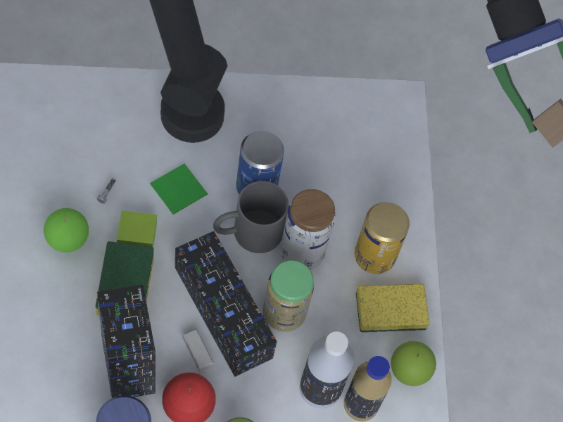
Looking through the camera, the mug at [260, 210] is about 2.0 meters away.
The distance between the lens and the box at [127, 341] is 1.7 meters.
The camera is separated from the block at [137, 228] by 1.9 meters.
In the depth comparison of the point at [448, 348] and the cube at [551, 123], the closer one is the cube at [551, 123].
